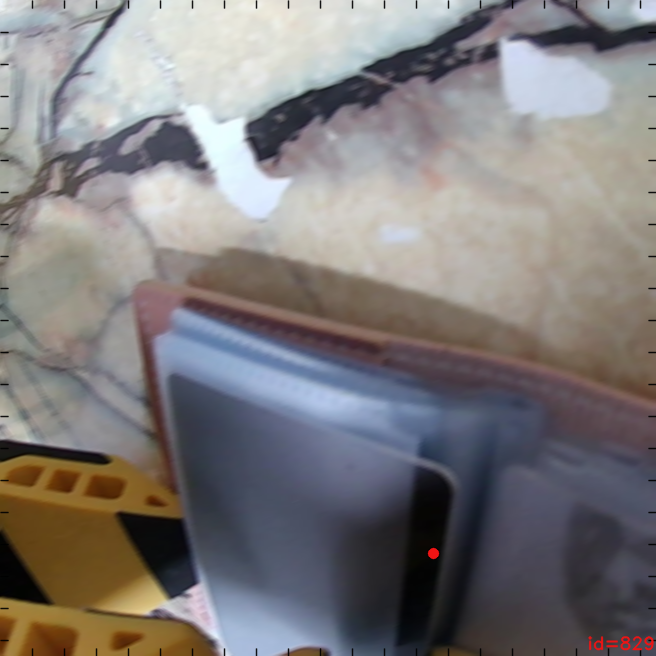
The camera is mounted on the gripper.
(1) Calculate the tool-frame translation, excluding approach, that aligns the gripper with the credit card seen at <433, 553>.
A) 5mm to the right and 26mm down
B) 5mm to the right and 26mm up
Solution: B
